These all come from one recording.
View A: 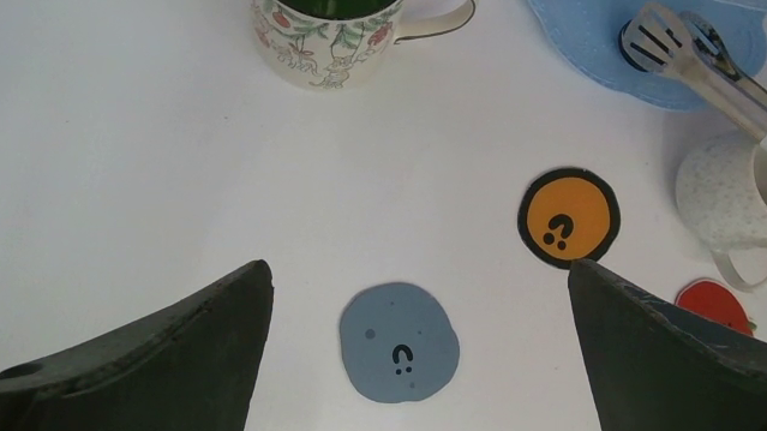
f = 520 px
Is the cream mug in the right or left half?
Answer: Right
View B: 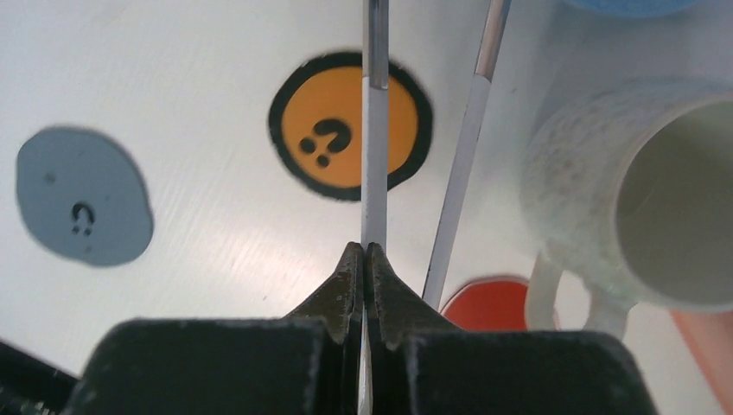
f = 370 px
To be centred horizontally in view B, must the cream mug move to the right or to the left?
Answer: Left
